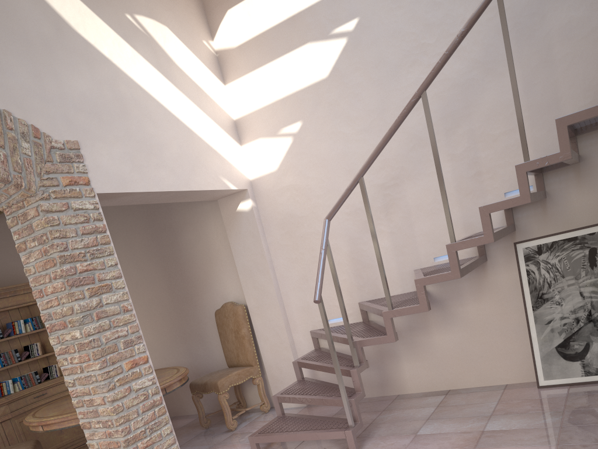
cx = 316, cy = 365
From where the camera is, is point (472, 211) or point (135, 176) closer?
point (135, 176)

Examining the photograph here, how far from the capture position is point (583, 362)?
13.3ft

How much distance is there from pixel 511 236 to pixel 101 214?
3.07 metres

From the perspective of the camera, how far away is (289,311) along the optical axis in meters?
5.39

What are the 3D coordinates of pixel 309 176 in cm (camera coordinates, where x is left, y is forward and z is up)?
(7, 485, 174)

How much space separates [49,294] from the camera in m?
3.44

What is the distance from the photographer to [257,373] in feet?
18.3

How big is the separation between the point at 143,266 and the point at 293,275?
200 cm

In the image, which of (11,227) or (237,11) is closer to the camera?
(11,227)

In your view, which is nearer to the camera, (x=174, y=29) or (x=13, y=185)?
(x=13, y=185)

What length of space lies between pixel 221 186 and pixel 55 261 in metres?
1.89

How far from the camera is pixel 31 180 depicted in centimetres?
319

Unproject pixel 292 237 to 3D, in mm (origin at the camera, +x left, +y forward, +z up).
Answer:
(238, 5118, 1246)

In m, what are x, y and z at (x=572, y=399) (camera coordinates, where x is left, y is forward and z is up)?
(-1.87, 3.88, -0.24)

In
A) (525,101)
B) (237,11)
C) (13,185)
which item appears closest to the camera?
(13,185)

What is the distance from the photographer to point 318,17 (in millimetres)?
4397

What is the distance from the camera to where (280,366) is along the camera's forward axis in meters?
5.53

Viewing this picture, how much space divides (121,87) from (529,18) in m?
2.97

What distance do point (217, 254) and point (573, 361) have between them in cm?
358

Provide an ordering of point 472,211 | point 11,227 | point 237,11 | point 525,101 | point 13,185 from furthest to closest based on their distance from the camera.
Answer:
point 237,11 > point 472,211 > point 525,101 > point 11,227 > point 13,185

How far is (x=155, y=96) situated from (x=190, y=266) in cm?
194

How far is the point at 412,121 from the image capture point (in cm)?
429

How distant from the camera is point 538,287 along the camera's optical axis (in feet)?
13.4
